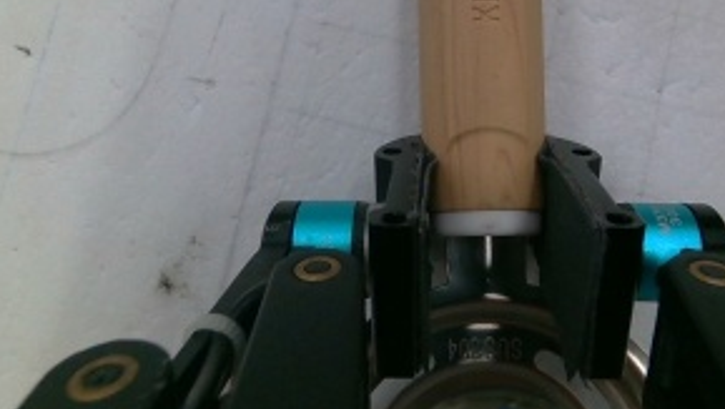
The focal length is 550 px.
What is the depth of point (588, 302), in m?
0.072
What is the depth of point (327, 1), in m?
0.116
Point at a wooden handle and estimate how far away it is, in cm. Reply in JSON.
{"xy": [480, 31], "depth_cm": 8.5}
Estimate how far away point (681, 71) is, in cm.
11.4
